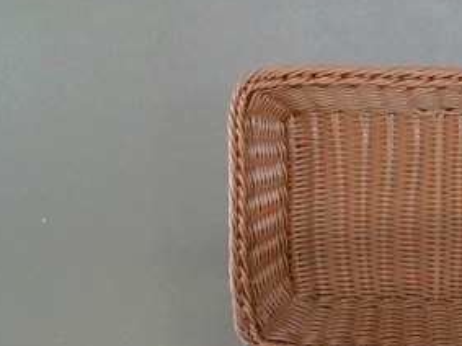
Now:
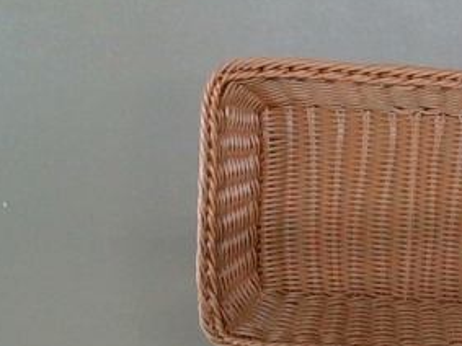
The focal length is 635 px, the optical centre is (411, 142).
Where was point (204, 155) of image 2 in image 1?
[233, 165]
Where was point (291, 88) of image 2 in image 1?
[315, 95]
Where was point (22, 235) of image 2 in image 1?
[60, 250]
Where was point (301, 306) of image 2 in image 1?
[333, 309]
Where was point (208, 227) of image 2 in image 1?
[239, 235]
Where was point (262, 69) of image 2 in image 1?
[285, 77]
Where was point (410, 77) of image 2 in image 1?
[431, 78]
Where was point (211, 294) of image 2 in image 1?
[245, 301]
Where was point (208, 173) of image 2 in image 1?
[237, 182]
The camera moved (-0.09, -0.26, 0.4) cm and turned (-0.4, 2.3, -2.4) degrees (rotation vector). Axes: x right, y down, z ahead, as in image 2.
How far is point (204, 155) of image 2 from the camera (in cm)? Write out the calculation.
Match in image 1: (233, 165)
Lens distortion: small
With the camera's turn undone = (233, 165) rotated by (0.4, -2.3, 2.4) degrees = (204, 153)
Disparity in y = 153 - 155 = -2 px, too small to triangulate
Depth by eye: about 50.0 cm
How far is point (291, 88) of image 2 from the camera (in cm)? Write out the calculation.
Match in image 1: (315, 95)
Lens distortion: small
With the camera's turn undone = (315, 95) rotated by (0.4, -2.3, 2.4) degrees = (291, 86)
Disparity in y = 86 - 88 = -2 px, too small to triangulate
Depth by eye: about 52.0 cm
